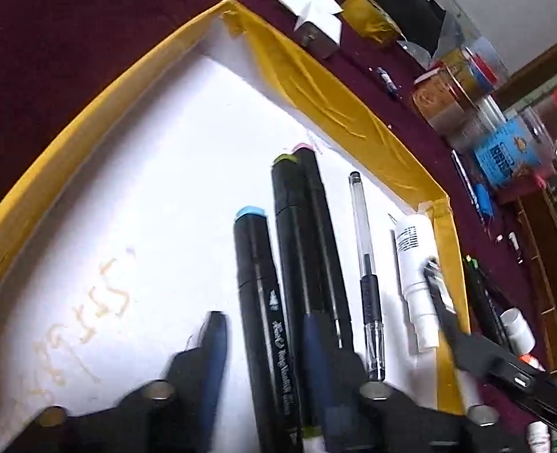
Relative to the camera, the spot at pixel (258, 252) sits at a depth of 154 millimetres.
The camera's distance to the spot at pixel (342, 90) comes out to 226 millimetres.
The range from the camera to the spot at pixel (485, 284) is 361 millimetres.
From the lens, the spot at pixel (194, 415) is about 74 millimetres away.
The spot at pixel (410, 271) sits 227 millimetres from the camera.
